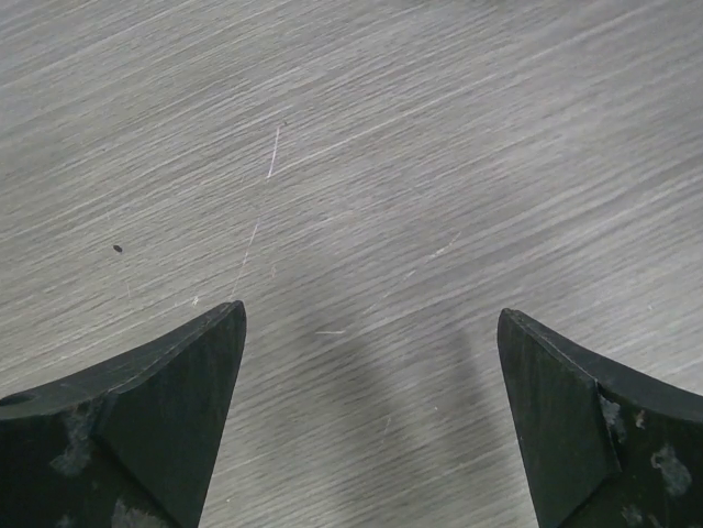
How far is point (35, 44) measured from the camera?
0.293 m

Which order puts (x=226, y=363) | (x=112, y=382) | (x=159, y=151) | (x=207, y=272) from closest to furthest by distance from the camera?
(x=112, y=382) → (x=226, y=363) → (x=207, y=272) → (x=159, y=151)

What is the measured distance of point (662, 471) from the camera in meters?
0.062

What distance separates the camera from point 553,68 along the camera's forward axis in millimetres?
231

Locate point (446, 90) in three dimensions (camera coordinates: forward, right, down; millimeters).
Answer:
(237, 48, -87)

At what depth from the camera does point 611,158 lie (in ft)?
0.696

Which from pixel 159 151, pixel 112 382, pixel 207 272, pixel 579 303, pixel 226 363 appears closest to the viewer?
pixel 112 382

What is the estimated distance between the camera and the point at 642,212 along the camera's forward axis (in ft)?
0.665

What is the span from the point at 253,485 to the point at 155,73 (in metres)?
0.223

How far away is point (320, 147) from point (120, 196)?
0.351 feet

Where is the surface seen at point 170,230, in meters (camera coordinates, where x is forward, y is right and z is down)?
(0.240, -0.089, -0.017)

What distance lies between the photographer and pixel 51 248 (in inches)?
9.79

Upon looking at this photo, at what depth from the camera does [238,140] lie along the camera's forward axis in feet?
0.817

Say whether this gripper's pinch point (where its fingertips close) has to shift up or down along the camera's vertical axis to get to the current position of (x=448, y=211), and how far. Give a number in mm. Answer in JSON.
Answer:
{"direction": "up", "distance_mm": 41}

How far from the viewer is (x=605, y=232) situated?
203mm

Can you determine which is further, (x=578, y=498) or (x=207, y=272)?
(x=207, y=272)

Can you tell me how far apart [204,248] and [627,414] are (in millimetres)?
201

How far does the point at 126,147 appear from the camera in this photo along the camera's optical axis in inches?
10.21

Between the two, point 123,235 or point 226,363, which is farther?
point 123,235

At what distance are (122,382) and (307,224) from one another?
0.484ft

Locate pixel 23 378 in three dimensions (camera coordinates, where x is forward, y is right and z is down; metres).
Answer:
(0.230, -0.154, 0.054)

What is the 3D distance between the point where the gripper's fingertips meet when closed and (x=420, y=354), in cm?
6.1

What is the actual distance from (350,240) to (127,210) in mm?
117

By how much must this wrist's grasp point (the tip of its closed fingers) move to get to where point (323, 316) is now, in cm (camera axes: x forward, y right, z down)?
(6.5, -1.8, 0.6)

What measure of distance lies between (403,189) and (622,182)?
99 millimetres

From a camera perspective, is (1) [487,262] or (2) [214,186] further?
(2) [214,186]

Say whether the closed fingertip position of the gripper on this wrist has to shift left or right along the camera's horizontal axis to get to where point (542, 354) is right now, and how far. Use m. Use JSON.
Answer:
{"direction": "right", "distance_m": 0.039}
